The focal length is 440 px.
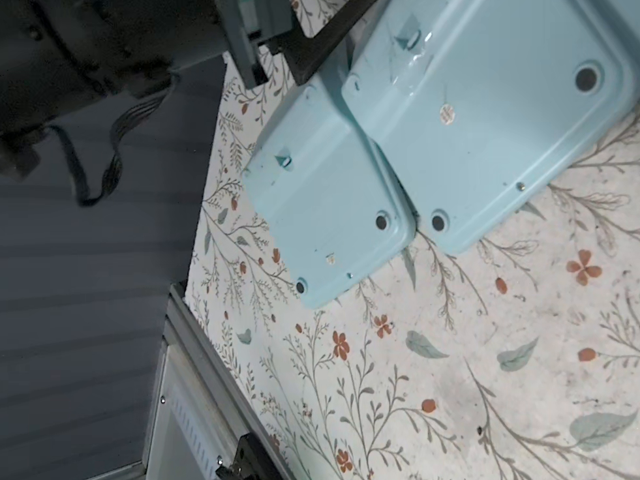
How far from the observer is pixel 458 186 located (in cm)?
20.6

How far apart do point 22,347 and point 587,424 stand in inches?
20.76

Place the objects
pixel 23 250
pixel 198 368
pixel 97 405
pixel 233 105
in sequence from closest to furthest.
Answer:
pixel 233 105 → pixel 23 250 → pixel 198 368 → pixel 97 405

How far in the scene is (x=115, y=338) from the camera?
55.4cm

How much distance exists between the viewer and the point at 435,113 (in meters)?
0.206

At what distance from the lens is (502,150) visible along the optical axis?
18.4cm

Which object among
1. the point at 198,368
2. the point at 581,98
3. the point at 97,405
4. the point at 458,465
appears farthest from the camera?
the point at 97,405

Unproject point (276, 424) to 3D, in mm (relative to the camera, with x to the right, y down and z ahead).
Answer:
(-33, 146, 380)

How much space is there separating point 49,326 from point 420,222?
1.409 ft

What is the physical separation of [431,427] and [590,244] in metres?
0.134

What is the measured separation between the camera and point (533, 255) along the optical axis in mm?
190

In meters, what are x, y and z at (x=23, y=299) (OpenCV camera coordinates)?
(-0.275, 0.055, 0.485)

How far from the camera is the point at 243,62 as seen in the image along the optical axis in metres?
0.197

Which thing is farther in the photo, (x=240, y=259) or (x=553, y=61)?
(x=240, y=259)

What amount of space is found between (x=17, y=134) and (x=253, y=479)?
31.2 cm

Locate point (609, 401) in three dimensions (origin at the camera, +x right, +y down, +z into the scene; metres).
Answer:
(0.122, 0.064, 0.164)

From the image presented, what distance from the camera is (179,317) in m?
0.540

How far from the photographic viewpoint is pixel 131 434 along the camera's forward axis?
63.4 cm

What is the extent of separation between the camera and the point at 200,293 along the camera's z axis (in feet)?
1.619

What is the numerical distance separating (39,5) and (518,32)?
17.3cm

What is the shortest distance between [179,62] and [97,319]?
1.346 feet

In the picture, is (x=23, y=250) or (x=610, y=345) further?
(x=23, y=250)

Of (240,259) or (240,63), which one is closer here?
(240,63)
